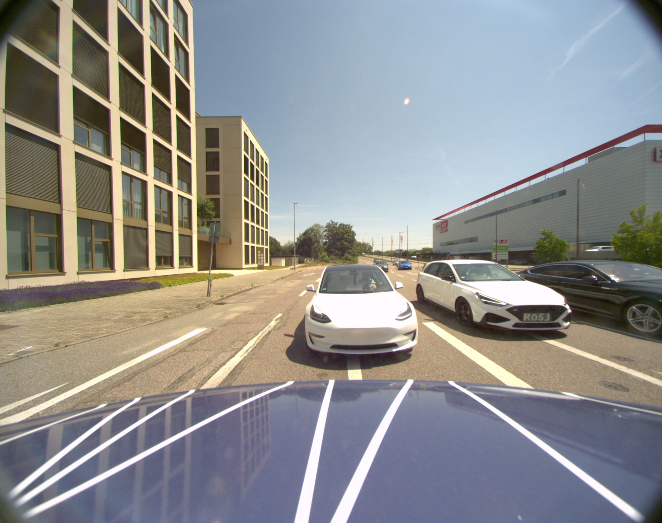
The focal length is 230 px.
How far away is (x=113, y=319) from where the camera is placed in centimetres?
726

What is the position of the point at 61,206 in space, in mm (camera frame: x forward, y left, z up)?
(11894, 13829, 2934)

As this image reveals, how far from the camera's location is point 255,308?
8.74 m

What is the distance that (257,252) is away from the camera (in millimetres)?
41049

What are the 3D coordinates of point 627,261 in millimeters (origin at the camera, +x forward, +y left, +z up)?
(26521, -33716, 244)

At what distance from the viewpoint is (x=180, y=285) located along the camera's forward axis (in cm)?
1509

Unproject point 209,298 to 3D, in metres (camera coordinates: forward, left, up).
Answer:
(10.48, 5.56, -1.56)

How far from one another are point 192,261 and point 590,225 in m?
91.1

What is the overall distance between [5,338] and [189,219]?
19262 mm

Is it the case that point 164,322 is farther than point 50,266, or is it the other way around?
point 50,266

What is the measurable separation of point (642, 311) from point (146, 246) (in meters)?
23.6

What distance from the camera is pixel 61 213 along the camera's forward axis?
11893 millimetres

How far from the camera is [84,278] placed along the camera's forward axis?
12.9 metres

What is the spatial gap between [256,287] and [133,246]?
364 inches

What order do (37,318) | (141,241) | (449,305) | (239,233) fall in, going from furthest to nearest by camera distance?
(239,233) → (141,241) → (37,318) → (449,305)

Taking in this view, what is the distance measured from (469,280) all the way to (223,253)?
35263 mm

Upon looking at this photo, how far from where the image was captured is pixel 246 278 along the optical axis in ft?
70.6

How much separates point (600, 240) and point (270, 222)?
81.9 m

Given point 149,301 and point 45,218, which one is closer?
point 149,301

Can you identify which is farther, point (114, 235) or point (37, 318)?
point (114, 235)

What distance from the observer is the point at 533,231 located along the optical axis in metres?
79.8

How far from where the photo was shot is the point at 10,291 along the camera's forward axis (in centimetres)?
997

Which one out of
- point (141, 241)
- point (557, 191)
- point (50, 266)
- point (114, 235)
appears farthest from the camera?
point (557, 191)
